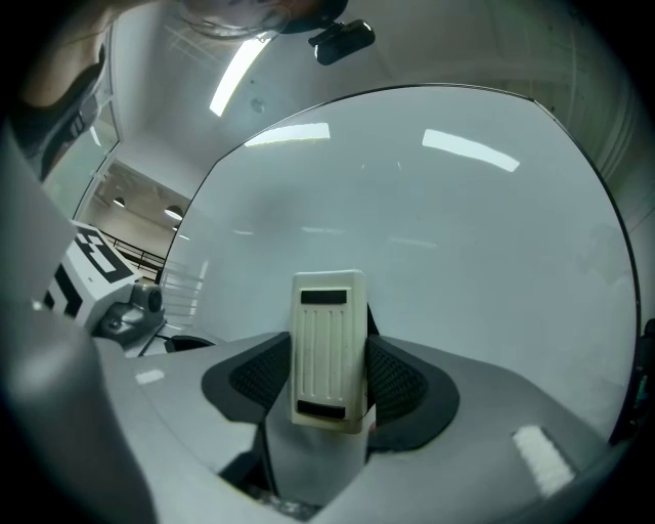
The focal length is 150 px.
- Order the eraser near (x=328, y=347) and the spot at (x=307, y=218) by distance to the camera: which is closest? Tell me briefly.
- Closer: the eraser near (x=328, y=347)
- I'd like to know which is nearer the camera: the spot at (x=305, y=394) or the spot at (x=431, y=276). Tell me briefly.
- Going with the spot at (x=305, y=394).
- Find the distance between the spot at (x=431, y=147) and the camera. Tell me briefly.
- Close to 16.3 cm.
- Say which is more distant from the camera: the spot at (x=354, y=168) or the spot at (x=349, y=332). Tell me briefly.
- Probably the spot at (x=354, y=168).
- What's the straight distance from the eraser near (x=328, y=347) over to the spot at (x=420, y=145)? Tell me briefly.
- Somewhere around 26.3 cm.
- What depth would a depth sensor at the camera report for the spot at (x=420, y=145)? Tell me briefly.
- It's about 17.1 cm away.
